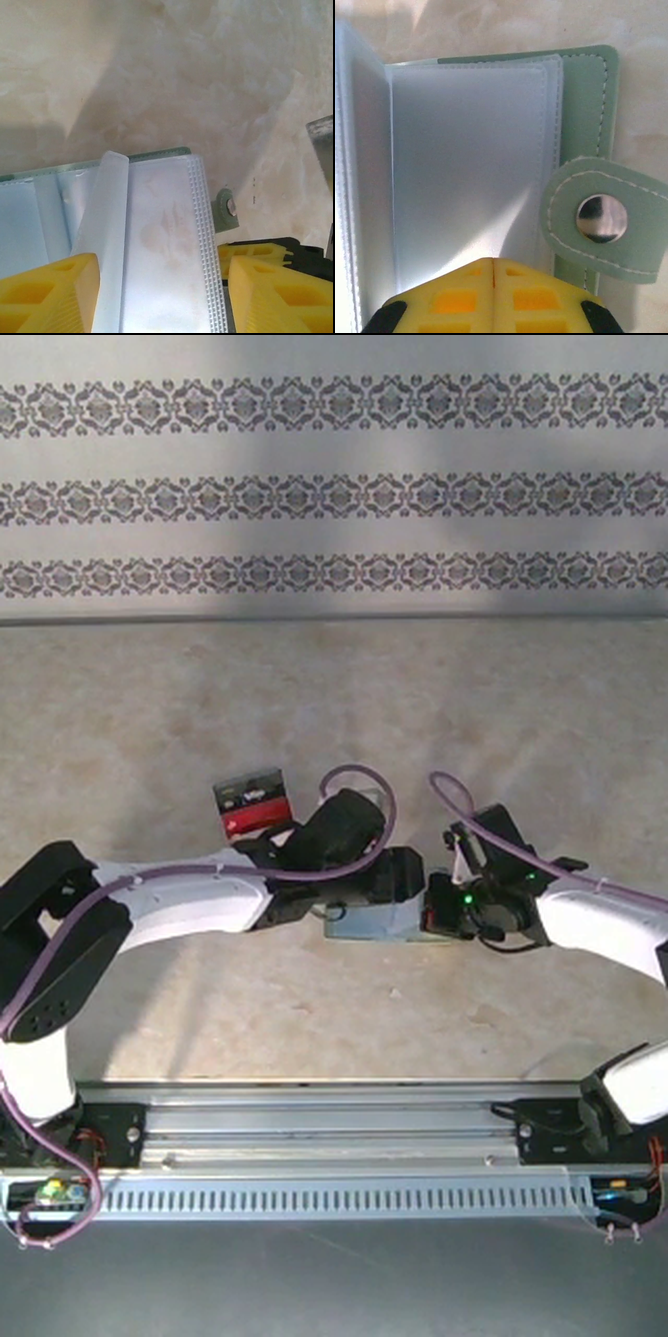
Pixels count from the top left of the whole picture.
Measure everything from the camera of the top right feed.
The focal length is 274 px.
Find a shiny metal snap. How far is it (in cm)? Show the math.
Location: (601, 217)
Edges: (576, 218), (627, 218)
Size in pixels = 627 - 576 = 51 px
True size ≈ 1.4 cm
Distance from the camera = focal length * true size / size in pixels = 274 * 1.4 / 51 = 7.5 cm
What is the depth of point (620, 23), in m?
0.075
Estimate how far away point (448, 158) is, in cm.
9.3
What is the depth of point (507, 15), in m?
0.088
